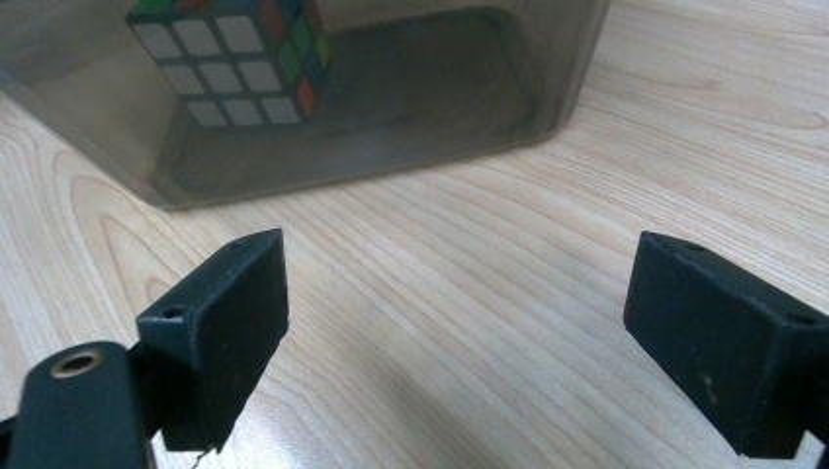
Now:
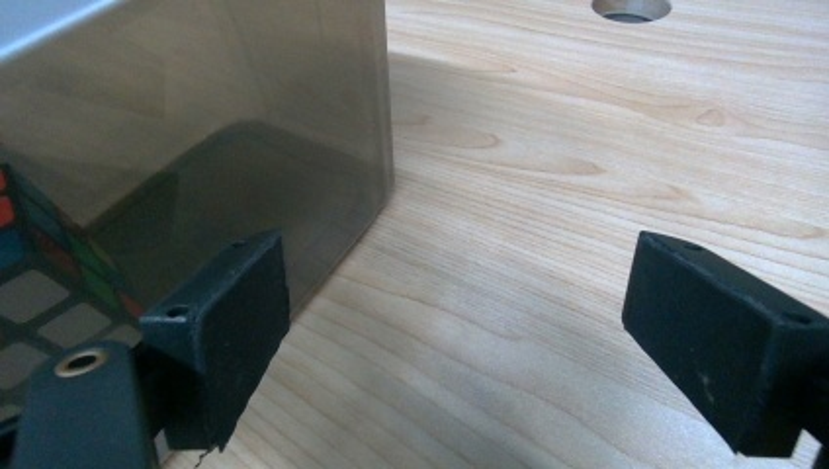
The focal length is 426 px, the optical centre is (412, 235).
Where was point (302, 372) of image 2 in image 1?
[607, 368]
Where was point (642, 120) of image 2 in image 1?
out of view
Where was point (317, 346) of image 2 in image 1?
[622, 341]
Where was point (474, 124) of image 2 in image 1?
[785, 97]
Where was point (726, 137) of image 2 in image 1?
out of view
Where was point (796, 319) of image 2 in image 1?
on the gripper
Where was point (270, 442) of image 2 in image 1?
[581, 446]
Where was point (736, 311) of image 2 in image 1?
on the gripper
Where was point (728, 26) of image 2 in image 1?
out of view
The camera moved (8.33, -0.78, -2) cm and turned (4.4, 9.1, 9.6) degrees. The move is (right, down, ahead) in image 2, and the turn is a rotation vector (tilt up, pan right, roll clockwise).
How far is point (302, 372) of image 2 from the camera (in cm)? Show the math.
Match in image 1: (607, 368)
Lens distortion: small
Corrected for the turn = (607, 368) rotated by (-4.4, -9.1, -9.6) degrees = (555, 367)
Disparity in x = 555 - 302 = 253 px
Pixels from centre = 555 - 412 = 143 px
Depth = (focal length * move right - pixels from centre * move ahead) / disparity = (426 * 8.33 - 143 * (-2)) / 253 = (3548.58 - (-286)) / 253 = 3834.58 / 253 = 15.2 cm
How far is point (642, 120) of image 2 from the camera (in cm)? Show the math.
Match in image 1: out of view, so can't triangulate
Depth: about 21.2 cm
